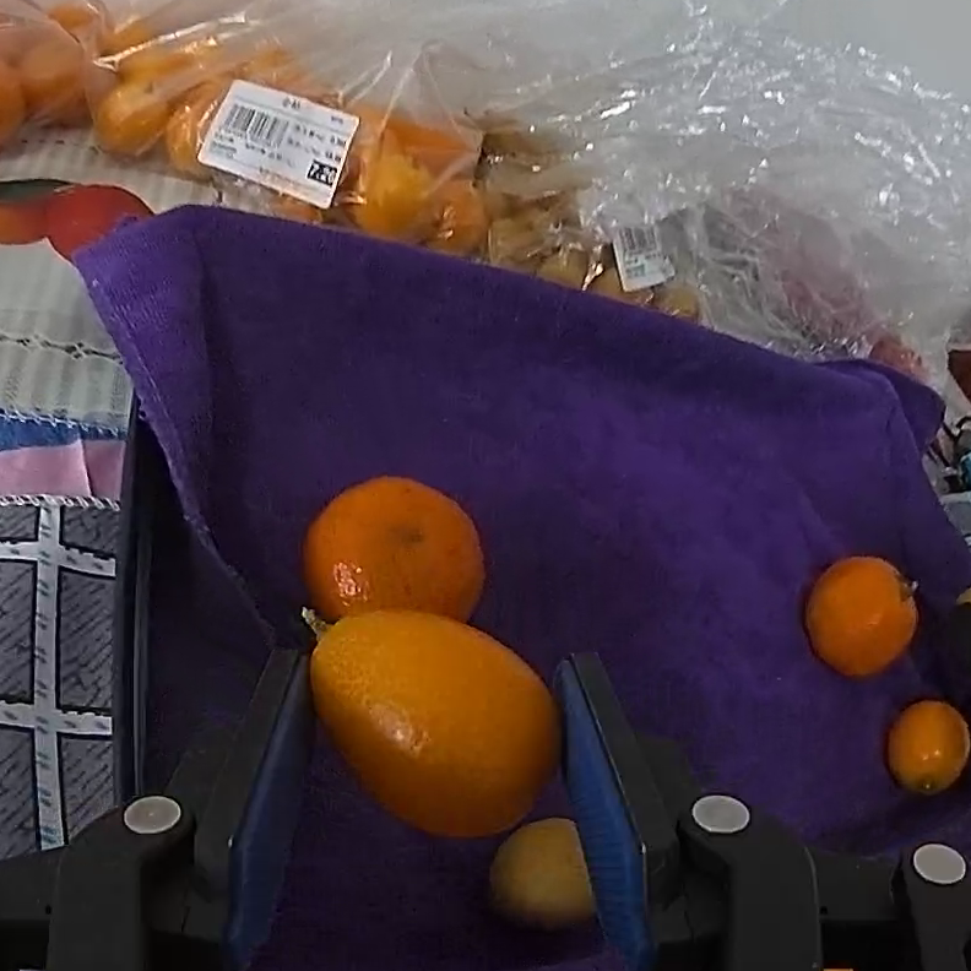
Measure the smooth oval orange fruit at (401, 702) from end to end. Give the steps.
True span ≈ 4.0 cm
Endpoints: (313, 652), (545, 785)
Span in the image = √((545 - 313)² + (785 - 652)²) = 267 px
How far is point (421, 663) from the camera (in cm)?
10.6
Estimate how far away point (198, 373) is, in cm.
16.5
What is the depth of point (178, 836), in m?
0.072
